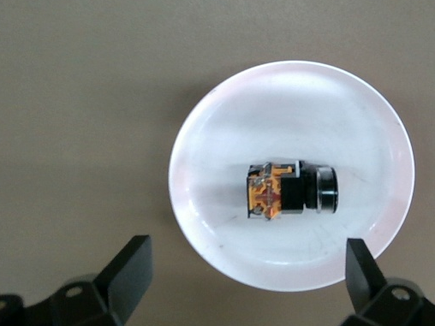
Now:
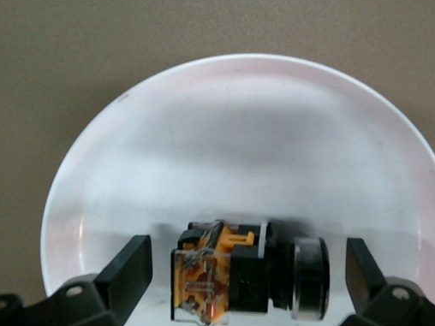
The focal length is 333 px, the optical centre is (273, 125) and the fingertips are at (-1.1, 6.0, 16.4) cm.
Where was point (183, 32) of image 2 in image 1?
[240, 49]
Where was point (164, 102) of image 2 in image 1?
[231, 93]
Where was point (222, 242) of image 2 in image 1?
[273, 172]
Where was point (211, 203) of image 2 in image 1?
[262, 151]
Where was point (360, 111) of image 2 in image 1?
[350, 90]
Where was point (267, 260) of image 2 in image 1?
[301, 179]
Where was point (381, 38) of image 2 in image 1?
[362, 43]
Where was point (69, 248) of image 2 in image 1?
[180, 184]
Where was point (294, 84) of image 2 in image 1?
[310, 76]
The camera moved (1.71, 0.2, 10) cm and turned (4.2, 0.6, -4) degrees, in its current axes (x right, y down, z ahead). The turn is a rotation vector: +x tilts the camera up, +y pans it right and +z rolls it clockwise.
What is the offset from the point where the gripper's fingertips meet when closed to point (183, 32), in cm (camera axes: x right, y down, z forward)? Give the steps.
In image 1: (240, 49)
Lens distortion: small
Without the rotation = (240, 49) rotated by (-4.2, -0.6, 4) degrees = (241, 72)
Disparity in x = 241 − 183 = 58 px
Pixels from centre = 241 − 273 = -32 px
Depth = (focal length × move right − pixels from centre × move ahead) ÷ disparity = (333 × 1.71 − (-32) × 10) ÷ 58 = (569.43 − (-320)) ÷ 58 = 889.43 ÷ 58 = 15.3 cm
Right of the camera = (x − centre x) × depth ÷ focal length = (183 − 273) × 15.3 ÷ 333 = -4.1 cm
Down from the camera = (y − centre y) × depth ÷ focal length = (32 − 125) × 15.3 ÷ 333 = -4.3 cm
From the fingertips = (right, down, depth) − fingertips = (-4.1, -4.3, 15.3) − (-1.1, 6.0, 16.4) = (-3.0, -10.3, -1.1) cm
Is that point where the fingertips would close? no
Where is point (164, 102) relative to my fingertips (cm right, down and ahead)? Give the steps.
In image 1: (231, 93)
Lens distortion: small
Without the rotation = (231, 93) rotated by (-4.2, -0.6, 4) degrees = (229, 115)
Disparity in x = 229 − 164 = 65 px
Pixels from centre = 229 − 273 = -44 px
Depth = (focal length × move right − pixels from centre × move ahead) ÷ disparity = (333 × 1.71 − (-44) × 10) ÷ 65 = (569.43 − (-440)) ÷ 65 = 1009.43 ÷ 65 = 15.5 cm
Right of the camera = (x − centre x) × depth ÷ focal length = (164 − 273) × 15.5 ÷ 333 = -5.1 cm
Down from the camera = (y − centre y) × depth ÷ focal length = (102 − 125) × 15.5 ÷ 333 = -1.1 cm
From the fingertips = (right, down, depth) − fingertips = (-5.1, -1.1, 15.5) − (-1.1, 6.0, 16.4) = (-4.0, -7.1, -0.9) cm
Is that point where the fingertips would close? no
